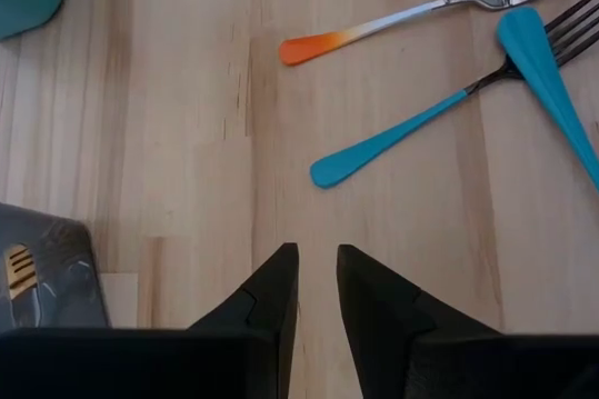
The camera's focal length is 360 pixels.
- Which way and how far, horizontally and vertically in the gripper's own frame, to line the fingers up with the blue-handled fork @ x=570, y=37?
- 133 millimeters right, 73 millimeters up.
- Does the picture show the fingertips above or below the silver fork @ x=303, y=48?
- Below.
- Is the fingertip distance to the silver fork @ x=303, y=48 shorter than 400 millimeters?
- Yes.
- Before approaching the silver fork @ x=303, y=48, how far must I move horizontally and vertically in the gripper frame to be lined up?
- 2 millimeters left, 70 millimeters up.
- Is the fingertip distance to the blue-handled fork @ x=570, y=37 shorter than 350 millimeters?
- Yes.
